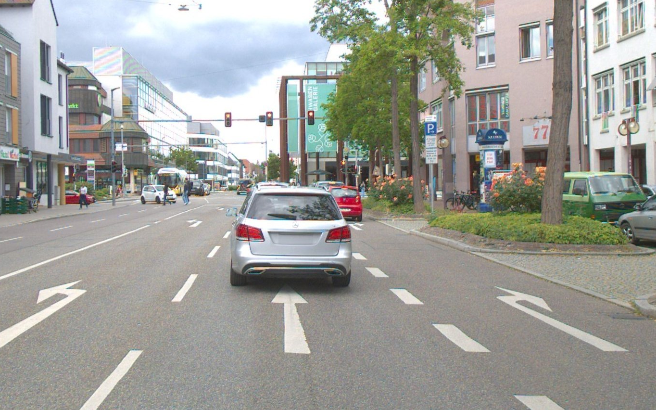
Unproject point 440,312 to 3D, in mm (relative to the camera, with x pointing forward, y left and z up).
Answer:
(9763, -1400, -1263)

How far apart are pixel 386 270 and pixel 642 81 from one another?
27980 millimetres

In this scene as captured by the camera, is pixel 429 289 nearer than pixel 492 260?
Yes

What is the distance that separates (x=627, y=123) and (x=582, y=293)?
24973 mm

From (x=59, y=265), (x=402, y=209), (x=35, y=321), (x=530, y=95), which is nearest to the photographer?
(x=35, y=321)

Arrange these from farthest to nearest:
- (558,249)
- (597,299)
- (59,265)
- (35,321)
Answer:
(558,249) > (59,265) > (597,299) > (35,321)

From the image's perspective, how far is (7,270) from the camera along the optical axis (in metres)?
13.4

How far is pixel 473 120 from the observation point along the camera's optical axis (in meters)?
52.5

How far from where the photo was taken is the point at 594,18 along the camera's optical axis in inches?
1663

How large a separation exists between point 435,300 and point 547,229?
8.75 metres

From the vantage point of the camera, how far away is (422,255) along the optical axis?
17.4 metres

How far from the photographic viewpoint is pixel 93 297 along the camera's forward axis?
1034 cm

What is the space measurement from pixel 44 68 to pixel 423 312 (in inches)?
1694

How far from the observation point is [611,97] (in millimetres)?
40941

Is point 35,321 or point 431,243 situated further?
point 431,243

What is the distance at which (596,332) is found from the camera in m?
8.47

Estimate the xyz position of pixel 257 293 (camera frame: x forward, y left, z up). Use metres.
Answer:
(10.96, 1.00, -1.18)

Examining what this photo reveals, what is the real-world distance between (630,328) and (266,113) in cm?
4951

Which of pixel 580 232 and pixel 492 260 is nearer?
pixel 492 260

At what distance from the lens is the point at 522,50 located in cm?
4978

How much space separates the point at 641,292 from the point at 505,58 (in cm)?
4079

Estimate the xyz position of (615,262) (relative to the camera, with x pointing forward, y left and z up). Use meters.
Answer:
(16.05, -5.83, -1.12)

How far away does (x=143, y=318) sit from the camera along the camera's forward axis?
8.83 metres
